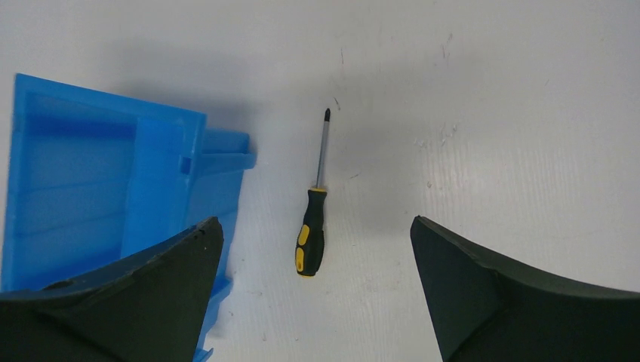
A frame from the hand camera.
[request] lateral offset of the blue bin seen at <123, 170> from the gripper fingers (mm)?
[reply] 205 millimeters to the left
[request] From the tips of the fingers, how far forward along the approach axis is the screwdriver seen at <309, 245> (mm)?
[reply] 64 millimeters
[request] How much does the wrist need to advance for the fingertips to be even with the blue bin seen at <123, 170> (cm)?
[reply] 14.5 centimeters
